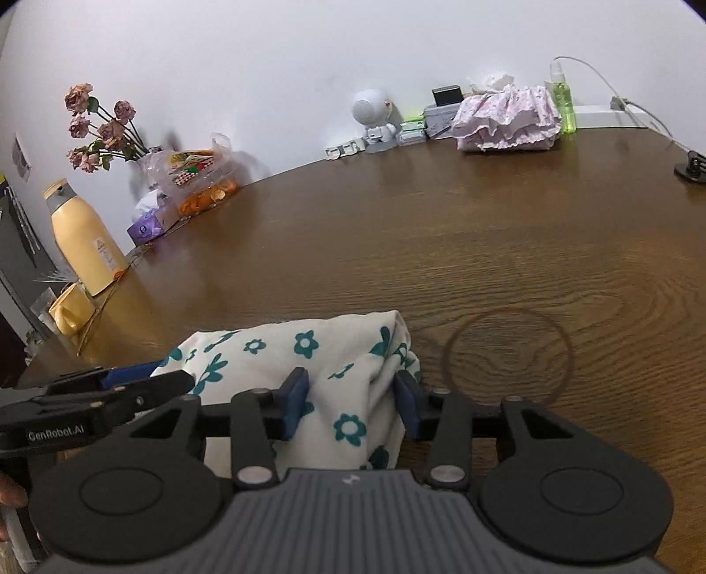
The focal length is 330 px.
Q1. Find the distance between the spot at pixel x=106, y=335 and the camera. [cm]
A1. About 40.7 centimetres.

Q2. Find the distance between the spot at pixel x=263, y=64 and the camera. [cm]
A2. About 63.9 centimetres.

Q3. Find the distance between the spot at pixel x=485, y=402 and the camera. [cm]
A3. About 17.2 centimetres.

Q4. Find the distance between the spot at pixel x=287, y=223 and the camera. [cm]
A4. About 49.9 centimetres.

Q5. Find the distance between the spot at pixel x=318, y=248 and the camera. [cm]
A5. About 39.2 centimetres.

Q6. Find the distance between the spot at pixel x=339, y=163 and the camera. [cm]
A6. About 74.1 centimetres.

